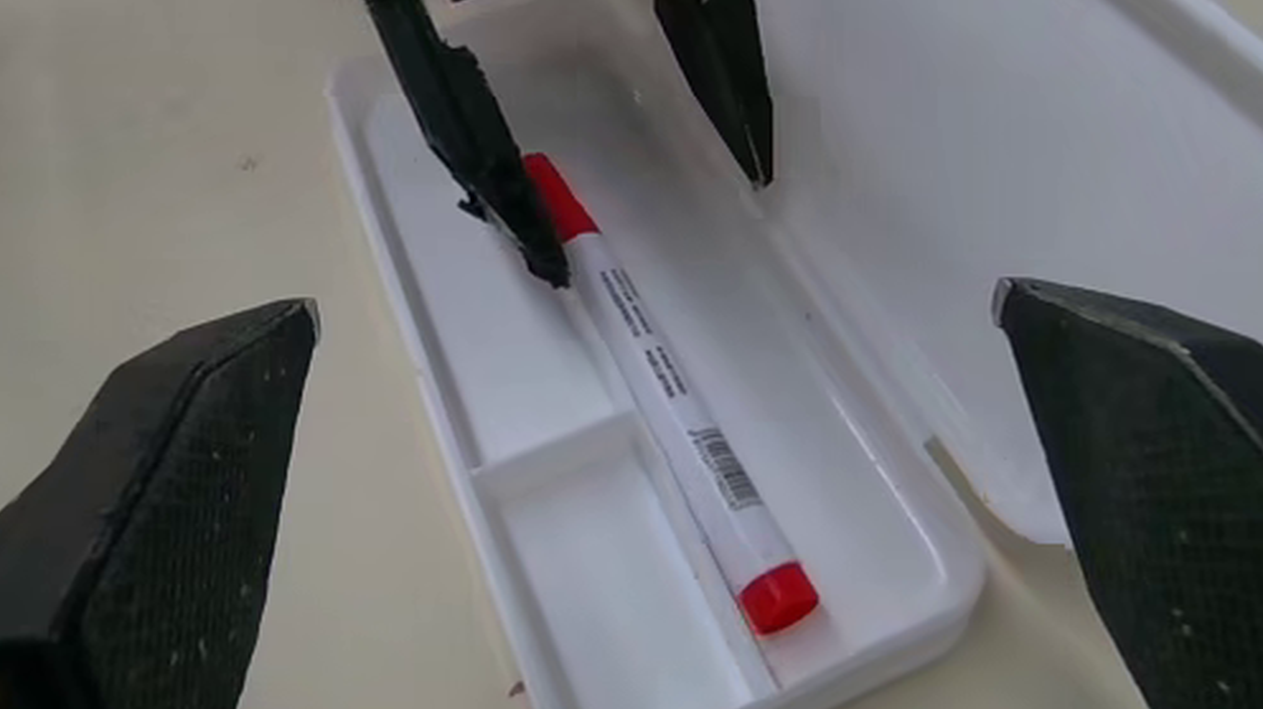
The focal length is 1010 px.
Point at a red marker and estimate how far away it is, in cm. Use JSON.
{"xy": [761, 567], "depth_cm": 19.3}
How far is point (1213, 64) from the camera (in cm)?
16.3
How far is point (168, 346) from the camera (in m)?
0.083
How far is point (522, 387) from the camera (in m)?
0.225
